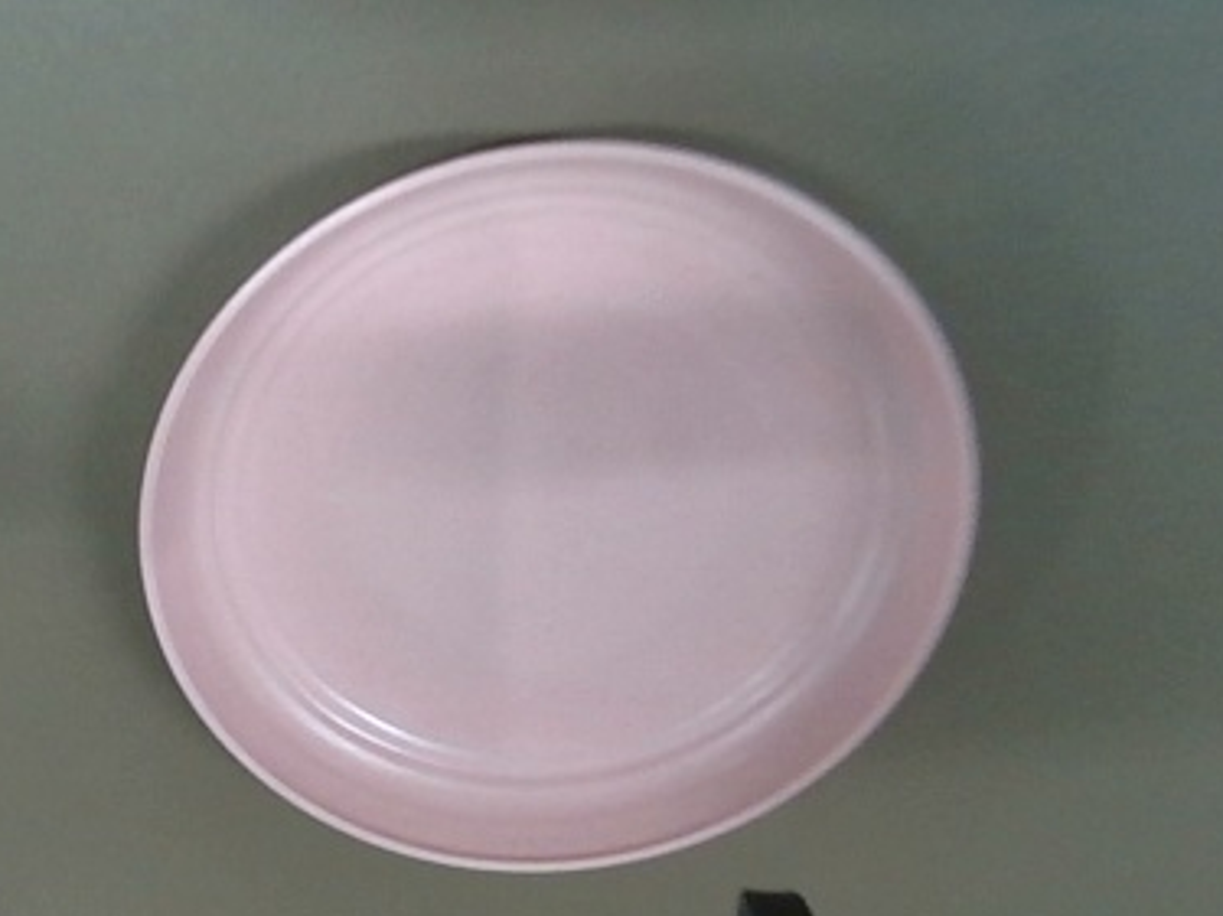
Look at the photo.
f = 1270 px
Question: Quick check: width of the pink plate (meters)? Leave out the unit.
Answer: 0.200

